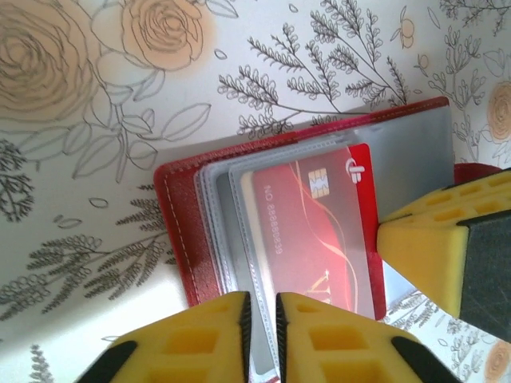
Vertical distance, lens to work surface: 11 centimetres
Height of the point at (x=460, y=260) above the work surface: 5 centimetres
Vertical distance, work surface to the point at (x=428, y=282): 4 centimetres
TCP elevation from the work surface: 3 centimetres
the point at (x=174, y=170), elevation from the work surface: 0 centimetres
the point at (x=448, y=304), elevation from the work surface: 5 centimetres
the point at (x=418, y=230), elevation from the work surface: 4 centimetres
